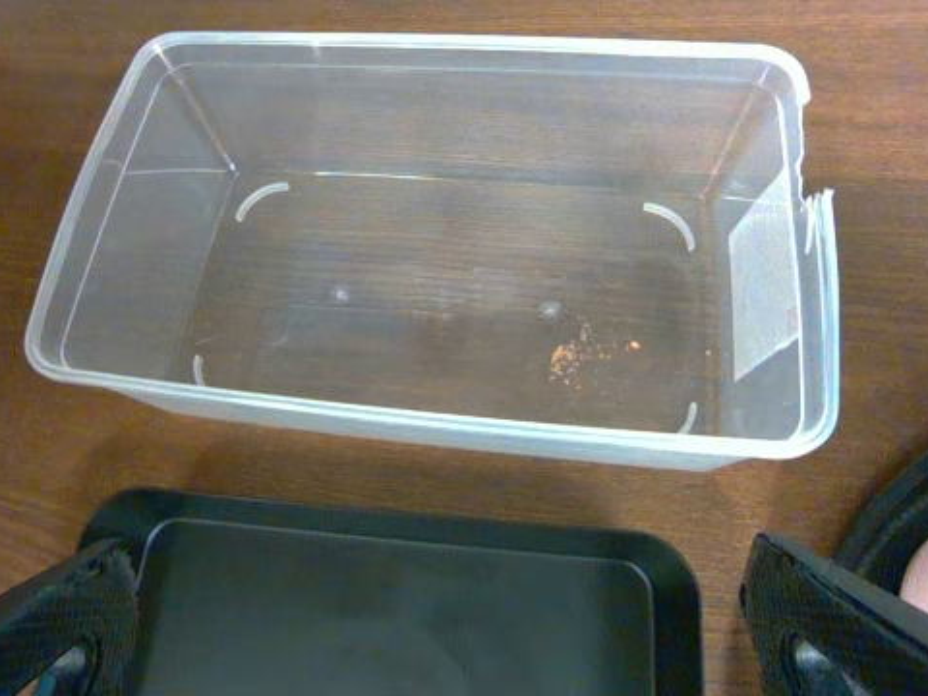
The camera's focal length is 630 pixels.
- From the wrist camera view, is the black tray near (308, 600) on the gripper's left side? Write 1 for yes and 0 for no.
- 1
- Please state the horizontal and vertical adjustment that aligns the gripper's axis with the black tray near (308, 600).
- The gripper should go 0.065 meters to the left and 0.167 meters down.
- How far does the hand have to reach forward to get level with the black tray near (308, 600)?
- It's 0.145 meters.
